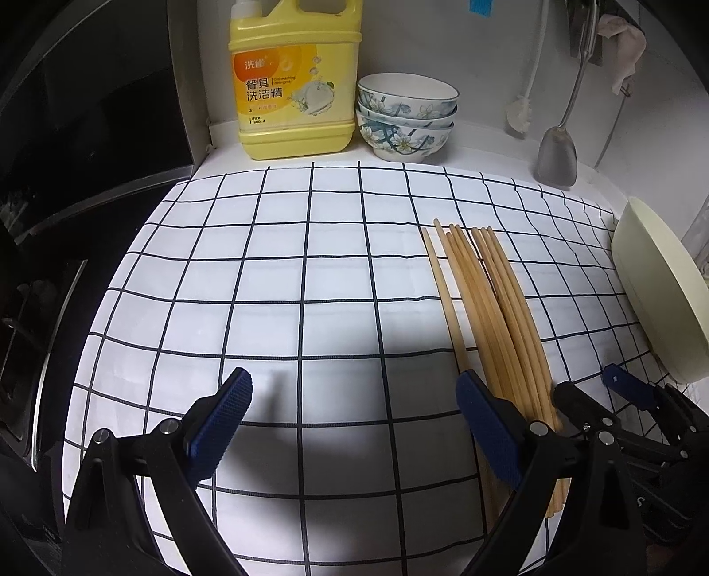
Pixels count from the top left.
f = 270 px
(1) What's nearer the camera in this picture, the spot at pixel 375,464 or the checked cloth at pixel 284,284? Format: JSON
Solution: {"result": "spot at pixel 375,464"}
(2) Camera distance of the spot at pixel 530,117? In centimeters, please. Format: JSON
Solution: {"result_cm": 29.8}
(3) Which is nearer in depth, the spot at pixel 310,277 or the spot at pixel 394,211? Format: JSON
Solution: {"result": "spot at pixel 310,277"}
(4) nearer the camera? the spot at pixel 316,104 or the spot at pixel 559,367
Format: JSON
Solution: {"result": "spot at pixel 559,367"}
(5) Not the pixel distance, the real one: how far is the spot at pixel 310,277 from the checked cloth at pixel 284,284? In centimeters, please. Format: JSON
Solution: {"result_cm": 1.9}
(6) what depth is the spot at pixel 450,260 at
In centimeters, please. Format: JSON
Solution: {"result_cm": 20.0}
